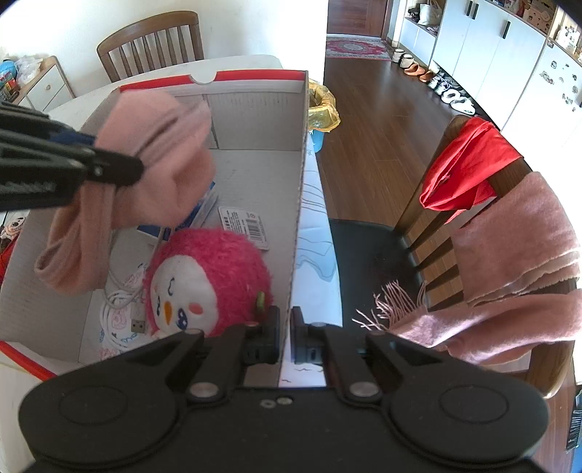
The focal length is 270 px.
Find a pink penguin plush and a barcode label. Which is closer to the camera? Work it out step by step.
Pink penguin plush: at (211, 280), depth ≈ 14.8 cm
Barcode label: at (247, 226), depth ≈ 24.5 cm
Compare the depths: 14.8 < 24.5
Closer to the camera: pink penguin plush
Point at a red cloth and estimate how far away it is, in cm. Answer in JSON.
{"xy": [466, 167], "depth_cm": 35.5}
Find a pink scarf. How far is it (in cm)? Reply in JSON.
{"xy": [509, 277], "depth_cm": 29.9}
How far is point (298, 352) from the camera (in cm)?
9.2
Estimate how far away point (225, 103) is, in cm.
24.5
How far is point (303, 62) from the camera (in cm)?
108.7
